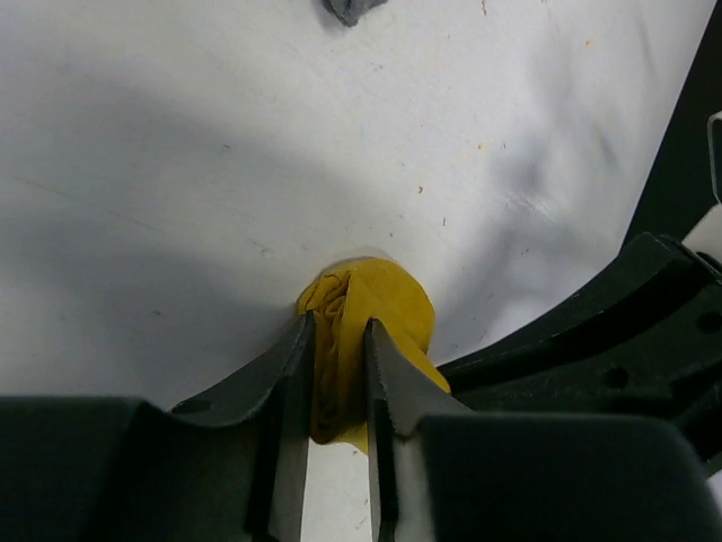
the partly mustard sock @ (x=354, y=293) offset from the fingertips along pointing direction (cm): 1
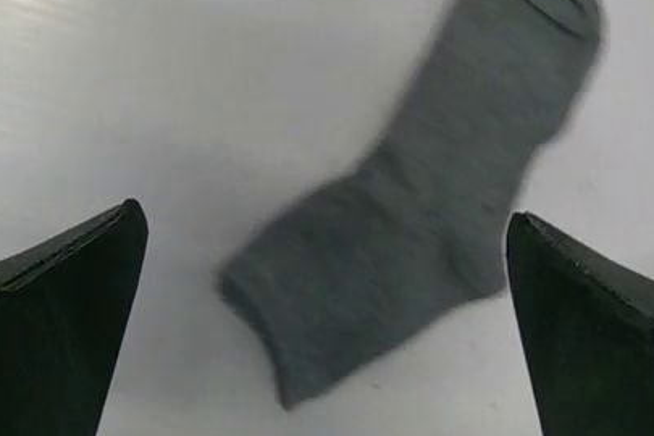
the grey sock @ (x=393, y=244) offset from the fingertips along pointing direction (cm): 7
